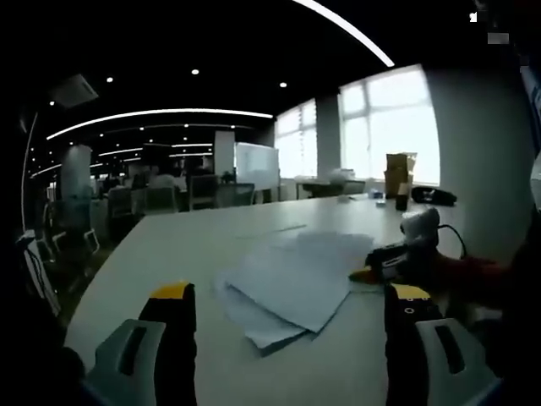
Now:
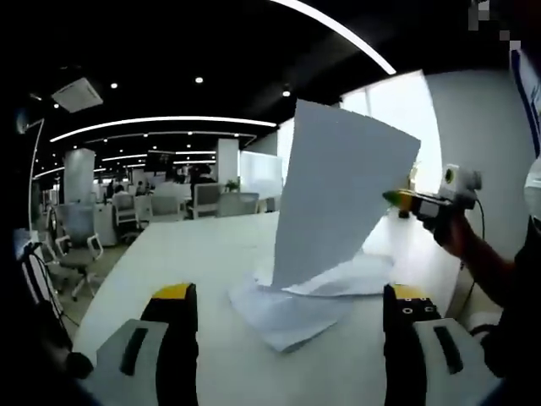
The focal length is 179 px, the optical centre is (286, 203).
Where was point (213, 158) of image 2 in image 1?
[209, 150]
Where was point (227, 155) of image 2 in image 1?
[224, 147]
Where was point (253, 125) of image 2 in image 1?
[249, 117]
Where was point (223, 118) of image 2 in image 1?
[220, 110]
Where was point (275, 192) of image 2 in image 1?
[272, 183]
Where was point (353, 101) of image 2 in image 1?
[352, 93]
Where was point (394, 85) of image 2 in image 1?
[393, 79]
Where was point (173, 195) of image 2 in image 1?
[169, 188]
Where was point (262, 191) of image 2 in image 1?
[258, 182]
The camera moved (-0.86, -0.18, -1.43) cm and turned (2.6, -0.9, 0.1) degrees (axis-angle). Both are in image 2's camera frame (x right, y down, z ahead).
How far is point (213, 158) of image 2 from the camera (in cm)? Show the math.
Match in image 1: (209, 150)
Lens distortion: too large to triangulate
Depth ≈ 582.8 cm
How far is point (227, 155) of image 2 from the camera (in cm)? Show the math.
Match in image 1: (224, 147)
Lens distortion: too large to triangulate
Depth ≈ 580.9 cm
